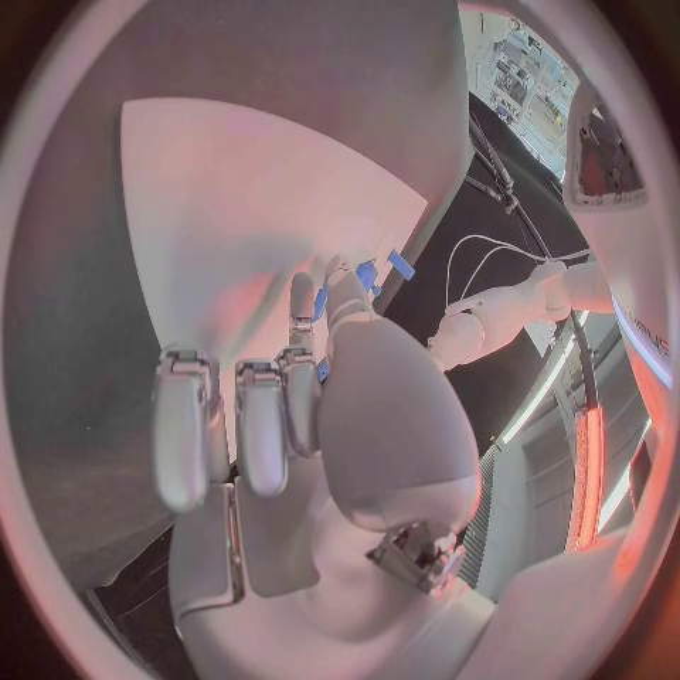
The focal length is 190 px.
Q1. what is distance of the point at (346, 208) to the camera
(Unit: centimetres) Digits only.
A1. 12.3

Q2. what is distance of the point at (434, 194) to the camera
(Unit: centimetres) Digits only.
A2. 29.3

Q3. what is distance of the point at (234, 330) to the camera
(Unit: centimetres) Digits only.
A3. 10.8

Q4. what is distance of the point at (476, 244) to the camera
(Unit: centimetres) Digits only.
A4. 59.7

